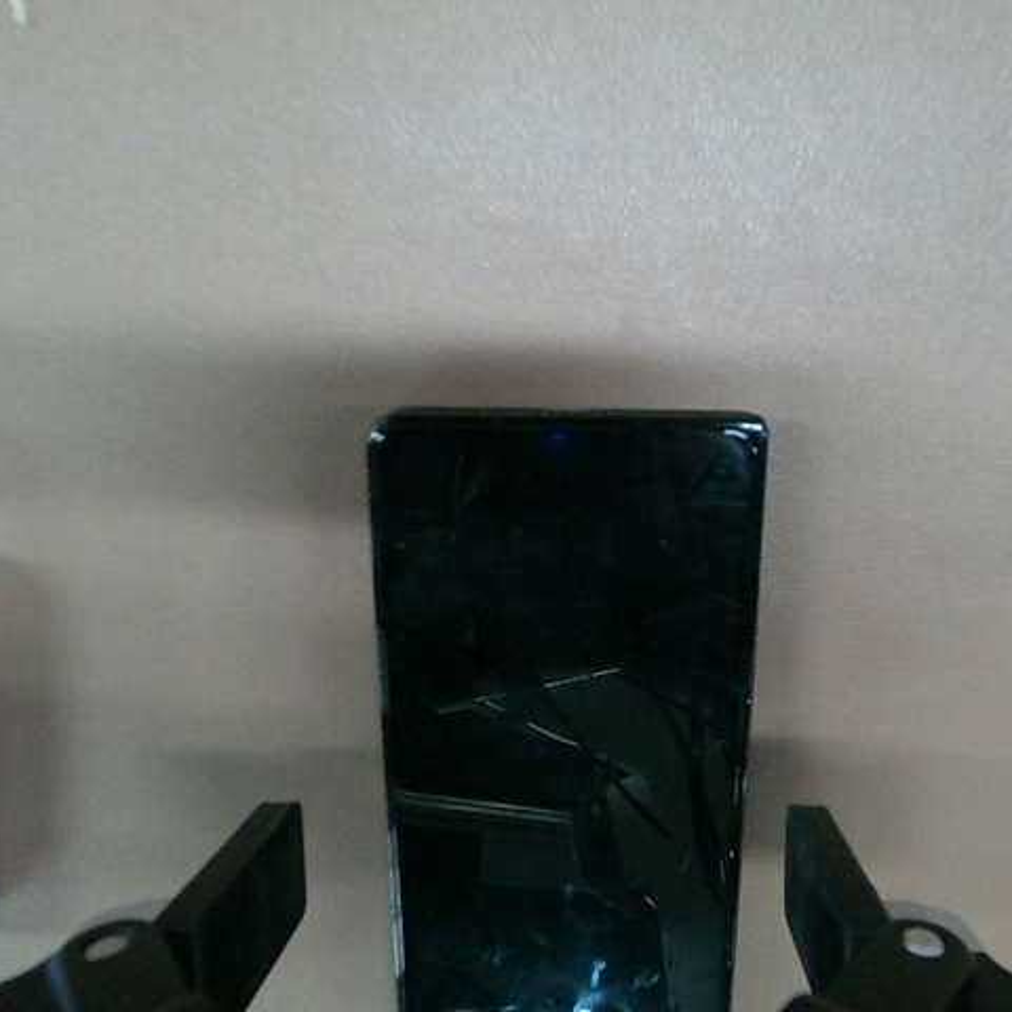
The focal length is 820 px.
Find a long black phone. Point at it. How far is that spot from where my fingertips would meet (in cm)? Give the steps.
Where the fingertips would meet: pixel (545, 824), depth ≈ 16.4 cm
Long black phone: pixel (570, 553), depth ≈ 14.3 cm
Ahead = object depth - fingertip depth = 14.3 - 16.4 = -2.1 cm
Right of the fingertips ≈ 0.6 cm
Down from the fingertips ≈ -5.6 cm
Total distance = sqrt(ahead^2 + right^2 + down^2) = sqrt((-2.1)^2 + 0.6^2 + (-5.6)^2) = 6.0 cm
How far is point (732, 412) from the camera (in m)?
0.15
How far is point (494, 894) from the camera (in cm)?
15.8
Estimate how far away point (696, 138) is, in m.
0.14
